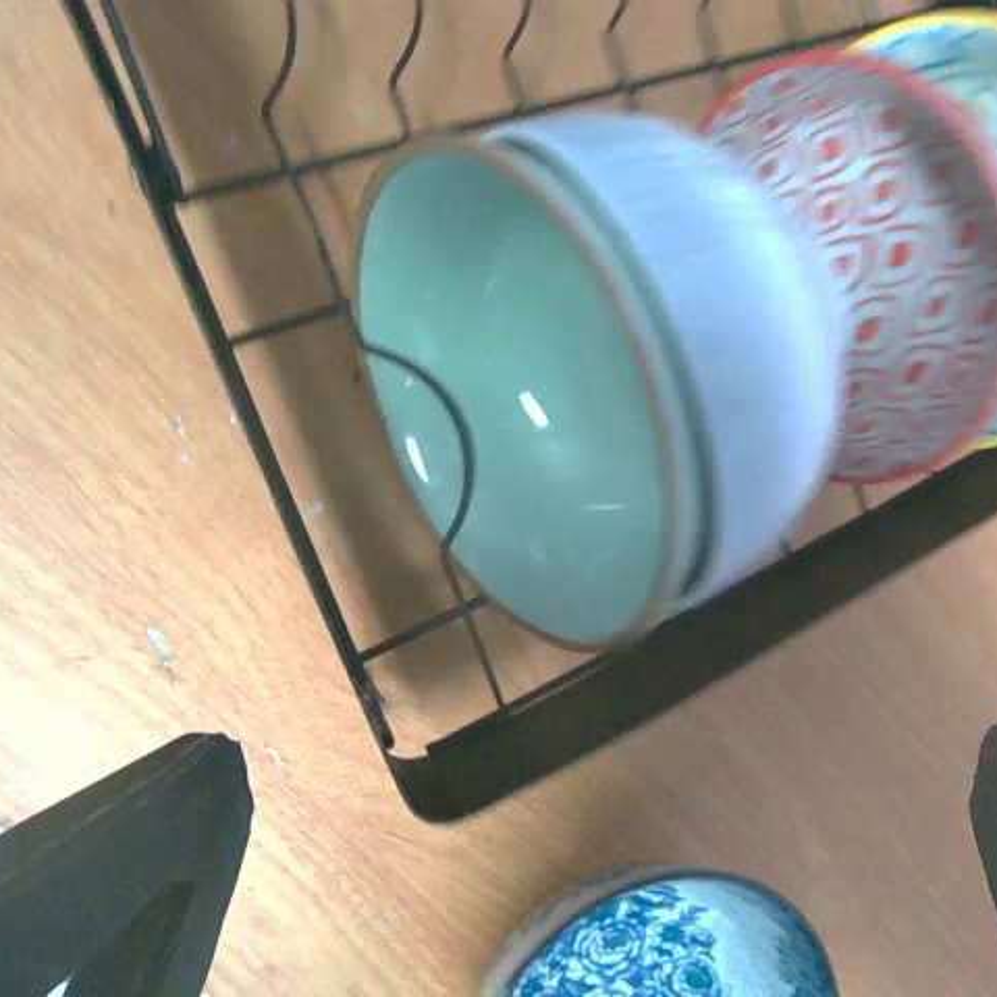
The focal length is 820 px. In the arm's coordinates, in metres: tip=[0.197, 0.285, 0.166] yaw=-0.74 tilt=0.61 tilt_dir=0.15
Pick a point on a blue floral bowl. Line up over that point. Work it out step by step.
Blue floral bowl: pixel (647, 929)
Going straight down, the gripper lands at: (394, 610)
Offset right in the image ≈ 0.081 m
Offset up in the image ≈ -0.108 m
Image right, in the arm's axes = (cos(yaw), sin(yaw)) = (cos(-0.74), sin(-0.74)) = (0.738, -0.674)
Image up, in the arm's axes = (-sin(yaw), cos(yaw)) = (0.674, 0.738)
Move = offset right × image right + offset up × image up = 0.081 × (0.738, -0.674) + (-0.108) × (0.674, 0.738) = (-0.013, -0.134) m
New position = tip + move = (0.197, 0.285) + (-0.013, -0.134) = (0.184, 0.151) m
Length of the move = √((-0.013)² + (-0.134)²) = 0.135 m
Lined up already (within 0.02 m)? 0.135 ≥ 0.02, so no
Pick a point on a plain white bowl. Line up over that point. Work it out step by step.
Plain white bowl: pixel (752, 327)
Going straight down, the gripper lands at: (394, 610)
Offset right in the image ≈ 0.046 m
Offset up in the image ≈ 0.065 m
Image right, in the arm's axes = (cos(yaw), sin(yaw)) = (cos(-0.74), sin(-0.74)) = (0.738, -0.674)
Image up, in the arm's axes = (-sin(yaw), cos(yaw)) = (0.674, 0.738)
Move = offset right × image right + offset up × image up = 0.046 × (0.738, -0.674) + 0.065 × (0.674, 0.738) = (0.078, 0.017) m
New position = tip + move = (0.197, 0.285) + (0.078, 0.017) = (0.275, 0.302) m
Length of the move = √(0.078² + 0.017²) = 0.080 m
Lined up already (within 0.02 m)? 0.080 ≥ 0.02, so no
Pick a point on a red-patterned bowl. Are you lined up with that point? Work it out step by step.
Red-patterned bowl: pixel (873, 156)
Going straight down, the gripper lands at: (394, 610)
Offset right in the image ≈ 0.101 m
Offset up in the image ≈ 0.118 m
Image right, in the arm's axes = (cos(yaw), sin(yaw)) = (cos(-0.74), sin(-0.74)) = (0.738, -0.674)
Image up, in the arm's axes = (-sin(yaw), cos(yaw)) = (0.674, 0.738)
Move = offset right × image right + offset up × image up = 0.101 × (0.738, -0.674) + 0.118 × (0.674, 0.738) = (0.154, 0.019) m
New position = tip + move = (0.197, 0.285) + (0.154, 0.019) = (0.351, 0.304) m
Length of the move = √(0.154² + 0.019²) = 0.155 m
Lined up (within 0.02 m)? 0.155 ≥ 0.02, so no
